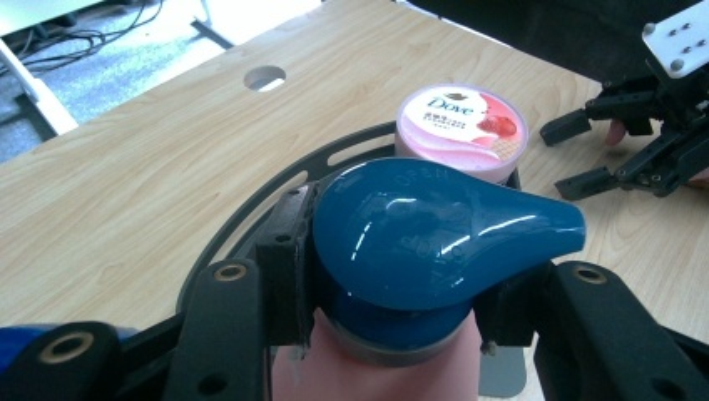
Between the spot at (632,169) and the spot at (199,197), what's the distance?
(1) 78 centimetres (2) 52 centimetres (3) 23 centimetres (4) 35 centimetres
4
For my depth test, please say which of the spot at (587,55) and the spot at (666,107) is the farther object.
(1) the spot at (587,55) (2) the spot at (666,107)
1
Estimate depth: the spot at (567,333).
(1) 21 centimetres (2) 9 centimetres (3) 14 centimetres (4) 6 centimetres
4
In this image, is the spot at (632,169) over 65 centimetres away from the camera?
(1) Yes (2) No
2
how much behind the spot at (199,197) is the spot at (280,116)
(1) 6 centimetres (2) 11 centimetres
1
What distance separates the spot at (654,52) from the spot at (280,116)?
(1) 32 centimetres (2) 7 centimetres (3) 15 centimetres
1
